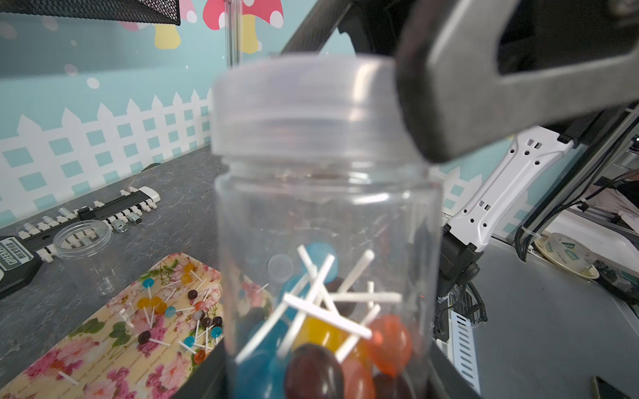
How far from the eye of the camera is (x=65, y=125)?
46.8 centimetres

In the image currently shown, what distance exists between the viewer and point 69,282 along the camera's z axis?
0.364 metres

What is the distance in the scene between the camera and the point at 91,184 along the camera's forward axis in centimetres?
54.8

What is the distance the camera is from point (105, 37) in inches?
18.69

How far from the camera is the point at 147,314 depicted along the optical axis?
34.5 centimetres

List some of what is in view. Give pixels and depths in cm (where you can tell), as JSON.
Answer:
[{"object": "clear plastic jar", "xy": [326, 221]}, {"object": "open empty jar", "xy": [83, 238], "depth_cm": 30.1}]

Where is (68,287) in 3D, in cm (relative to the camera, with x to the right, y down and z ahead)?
(-38.5, 12.6, 36.0)

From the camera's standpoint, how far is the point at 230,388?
6.3cm

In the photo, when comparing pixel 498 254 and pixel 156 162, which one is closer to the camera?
pixel 498 254

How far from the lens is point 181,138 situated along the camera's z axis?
0.722m

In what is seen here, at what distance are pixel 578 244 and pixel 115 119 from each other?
1.269 metres

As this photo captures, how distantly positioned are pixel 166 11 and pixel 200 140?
42.2cm

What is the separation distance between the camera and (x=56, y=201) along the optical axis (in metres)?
0.501

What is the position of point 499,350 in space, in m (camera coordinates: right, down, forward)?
(0.321, 0.252, 0.405)

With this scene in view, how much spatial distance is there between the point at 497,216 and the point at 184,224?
590 millimetres

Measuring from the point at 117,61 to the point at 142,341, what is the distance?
54.8 centimetres

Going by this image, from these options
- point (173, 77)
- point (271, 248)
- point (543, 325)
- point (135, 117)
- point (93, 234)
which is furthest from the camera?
point (173, 77)

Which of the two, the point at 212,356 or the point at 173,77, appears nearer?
the point at 212,356
